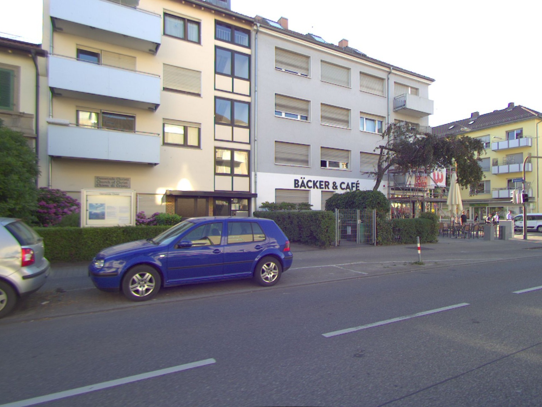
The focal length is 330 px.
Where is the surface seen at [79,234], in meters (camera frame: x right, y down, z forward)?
(-5.18, 0.80, 9.43)

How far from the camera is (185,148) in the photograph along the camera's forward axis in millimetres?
18098

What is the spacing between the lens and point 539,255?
37.1 ft

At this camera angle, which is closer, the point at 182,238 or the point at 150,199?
the point at 182,238

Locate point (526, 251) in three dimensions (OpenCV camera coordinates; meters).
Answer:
(10.18, 1.83, 12.61)

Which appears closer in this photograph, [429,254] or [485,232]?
[429,254]

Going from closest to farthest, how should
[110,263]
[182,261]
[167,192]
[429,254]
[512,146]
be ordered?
[110,263]
[182,261]
[429,254]
[167,192]
[512,146]

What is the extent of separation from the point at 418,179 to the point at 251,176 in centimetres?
1328

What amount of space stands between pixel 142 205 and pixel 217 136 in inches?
212

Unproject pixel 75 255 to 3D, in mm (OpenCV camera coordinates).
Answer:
(-5300, 1373, 9448)

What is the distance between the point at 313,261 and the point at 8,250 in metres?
7.10

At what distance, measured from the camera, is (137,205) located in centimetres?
1710

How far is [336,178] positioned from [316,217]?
10028 millimetres

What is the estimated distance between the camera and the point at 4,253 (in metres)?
5.25

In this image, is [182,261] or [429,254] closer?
[182,261]

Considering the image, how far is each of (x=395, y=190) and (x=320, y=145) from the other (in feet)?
24.3

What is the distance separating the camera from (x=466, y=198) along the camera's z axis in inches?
1672

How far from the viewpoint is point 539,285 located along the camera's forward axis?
6.47 m

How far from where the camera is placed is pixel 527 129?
36148mm

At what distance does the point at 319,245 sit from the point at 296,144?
967 centimetres

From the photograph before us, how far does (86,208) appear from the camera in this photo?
401 inches

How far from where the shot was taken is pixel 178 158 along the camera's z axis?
1791 cm

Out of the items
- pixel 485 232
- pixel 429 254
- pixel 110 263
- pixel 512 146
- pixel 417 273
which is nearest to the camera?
pixel 110 263
